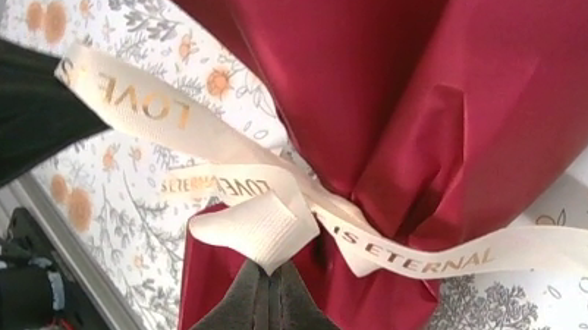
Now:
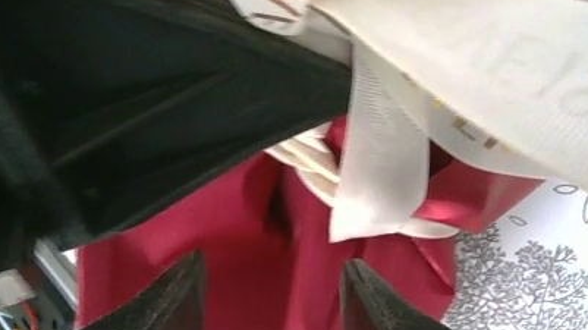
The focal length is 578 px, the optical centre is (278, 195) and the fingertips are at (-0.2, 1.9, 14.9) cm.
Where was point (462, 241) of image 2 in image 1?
[449, 281]
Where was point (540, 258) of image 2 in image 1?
[501, 294]
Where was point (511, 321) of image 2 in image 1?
out of view
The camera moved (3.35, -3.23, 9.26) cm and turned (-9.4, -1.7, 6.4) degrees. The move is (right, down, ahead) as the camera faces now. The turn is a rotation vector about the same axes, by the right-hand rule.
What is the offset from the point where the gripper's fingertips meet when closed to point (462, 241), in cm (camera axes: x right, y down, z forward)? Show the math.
Same point in image 1: (449, 281)
Lens distortion: small
With the camera's turn undone = (449, 281) rotated by (9.4, 1.7, -6.4) degrees = (470, 166)
Shift in y = 166 − 241 = -75 px
Pixels from centre = 166 − 195 = -29 px
Depth = (focal length × move down − pixels from centre × move ahead) / shift = (578 × (-3.23) − (-29) × 9.26) / (-75) = (-1866.94 − (-268.54)) / (-75) = -1598.4 / (-75) = 21.3 cm
Right of the camera = (x − centre x) × depth / focal length = (462 − 278) × 21.3 / 578 = 6.8 cm
Down from the camera = (y − centre y) × depth / focal length = (241 − 195) × 21.3 / 578 = 1.7 cm
From the fingertips = (right, down, depth) − fingertips = (6.8, 1.7, 21.3) − (-0.2, 1.9, 14.9) = (7.0, -0.2, 6.4) cm
Would the fingertips close on that exact spot? no
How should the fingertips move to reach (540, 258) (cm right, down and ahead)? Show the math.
Same point in image 1: (501, 294)
Lens distortion: small
With the camera's turn undone = (501, 294) rotated by (9.4, 1.7, -6.4) degrees = (523, 173)
Shift in y = 173 − 258 = -85 px
Pixels from centre = 173 − 195 = -22 px
Depth = (focal length × move down − pixels from centre × move ahead) / shift = (578 × (-3.23) − (-22) × 9.26) / (-85) = (-1866.94 − (-203.72)) / (-85) = -1663.22 / (-85) = 19.6 cm
Right of the camera = (x − centre x) × depth / focal length = (540 − 278) × 19.6 / 578 = 8.9 cm
Down from the camera = (y − centre y) × depth / focal length = (258 − 195) × 19.6 / 578 = 2.1 cm
From the fingertips = (right, down, depth) − fingertips = (8.9, 2.1, 19.6) − (-0.2, 1.9, 14.9) = (9.1, 0.2, 4.7) cm
Would the fingertips close on that exact spot? no
